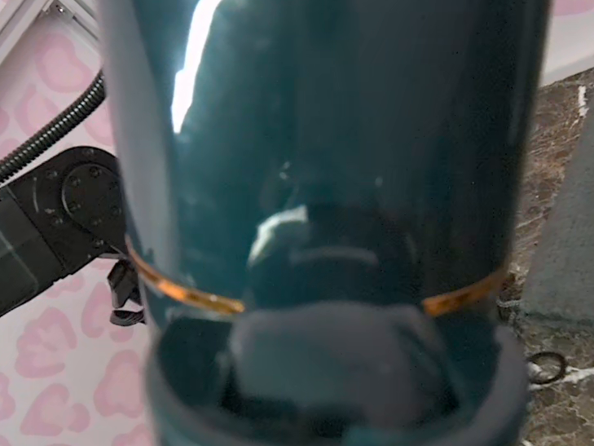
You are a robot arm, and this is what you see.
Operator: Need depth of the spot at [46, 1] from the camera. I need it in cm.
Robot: 75.7 centimetres
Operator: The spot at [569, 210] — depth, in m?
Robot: 0.433 metres
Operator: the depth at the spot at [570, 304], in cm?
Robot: 37.7 centimetres
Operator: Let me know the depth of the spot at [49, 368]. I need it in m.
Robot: 0.705 metres
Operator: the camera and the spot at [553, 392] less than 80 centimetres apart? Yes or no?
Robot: yes
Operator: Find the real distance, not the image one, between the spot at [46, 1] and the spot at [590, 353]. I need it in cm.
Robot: 73.0 centimetres
